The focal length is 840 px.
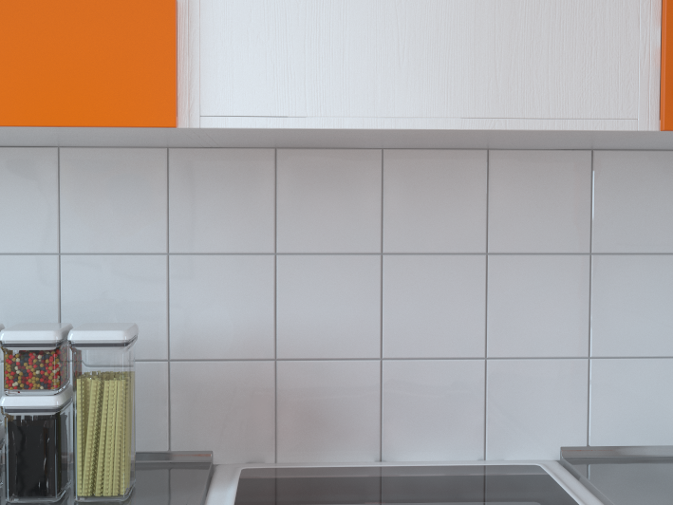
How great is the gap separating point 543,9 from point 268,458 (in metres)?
0.88

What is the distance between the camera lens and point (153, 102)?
1.09 metres

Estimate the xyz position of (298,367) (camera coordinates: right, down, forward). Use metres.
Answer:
(-0.07, 0.20, 1.48)

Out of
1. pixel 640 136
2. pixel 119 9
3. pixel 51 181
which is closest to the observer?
pixel 119 9

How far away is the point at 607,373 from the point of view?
152 cm

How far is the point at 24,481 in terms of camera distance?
1259 millimetres

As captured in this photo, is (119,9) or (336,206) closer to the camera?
(119,9)

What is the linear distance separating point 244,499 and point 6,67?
0.71 metres

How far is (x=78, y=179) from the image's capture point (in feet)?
4.74

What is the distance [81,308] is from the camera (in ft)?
4.78

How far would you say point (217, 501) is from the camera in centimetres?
129

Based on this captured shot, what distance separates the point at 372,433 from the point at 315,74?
68 centimetres

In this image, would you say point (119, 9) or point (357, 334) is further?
point (357, 334)

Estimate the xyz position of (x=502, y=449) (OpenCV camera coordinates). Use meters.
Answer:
(0.30, 0.35, 1.51)

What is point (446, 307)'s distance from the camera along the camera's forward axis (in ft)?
4.90

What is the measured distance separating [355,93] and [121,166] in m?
0.52

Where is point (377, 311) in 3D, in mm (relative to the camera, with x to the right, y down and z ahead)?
(72, 105, 1488)

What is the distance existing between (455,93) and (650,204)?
57 centimetres

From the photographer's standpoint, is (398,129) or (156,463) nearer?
(398,129)

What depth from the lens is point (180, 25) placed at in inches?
43.3

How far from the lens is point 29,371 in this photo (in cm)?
125

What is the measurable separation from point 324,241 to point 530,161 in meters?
0.39

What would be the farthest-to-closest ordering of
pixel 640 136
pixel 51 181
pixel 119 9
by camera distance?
pixel 51 181
pixel 640 136
pixel 119 9
